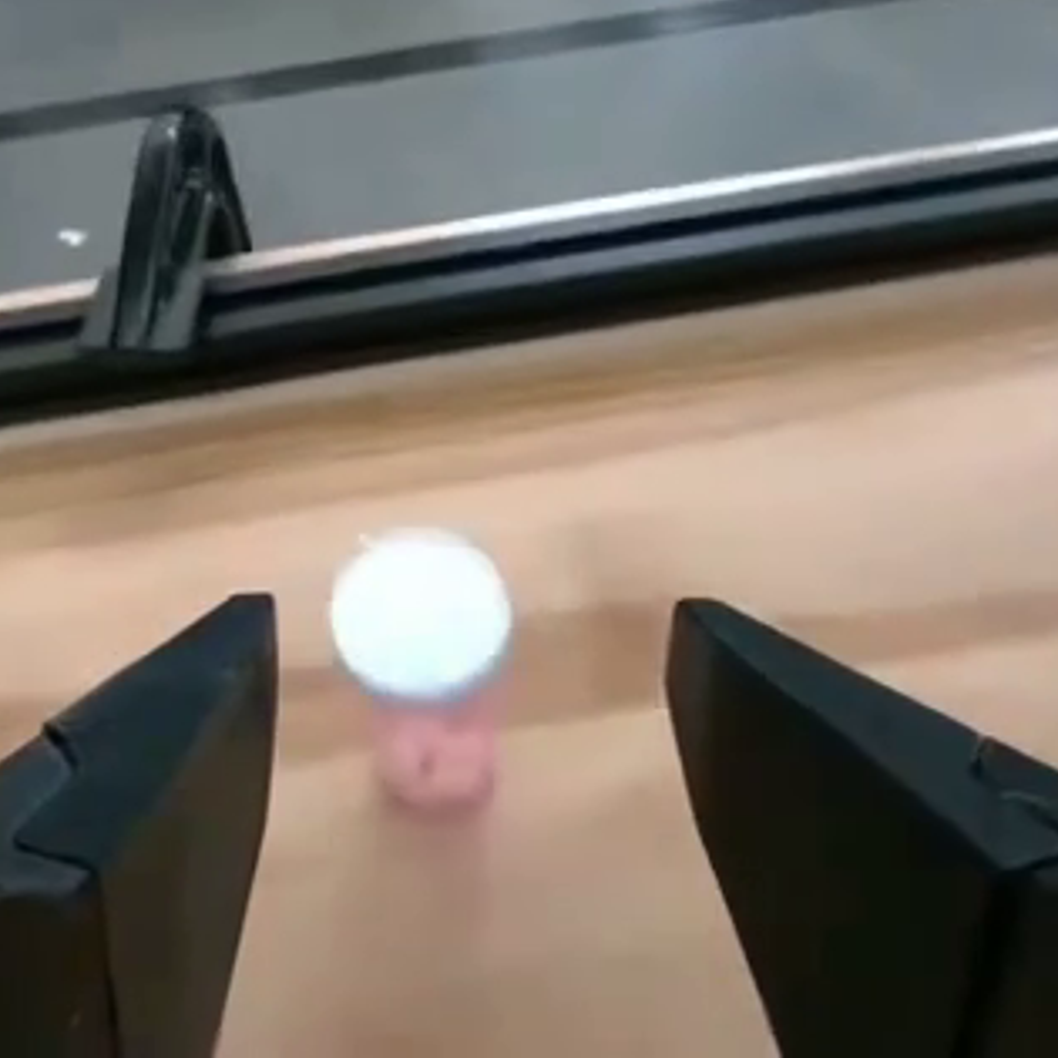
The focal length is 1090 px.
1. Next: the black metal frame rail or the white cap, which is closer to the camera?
white cap
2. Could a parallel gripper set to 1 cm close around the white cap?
no
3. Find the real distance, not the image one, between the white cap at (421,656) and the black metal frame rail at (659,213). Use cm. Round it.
15
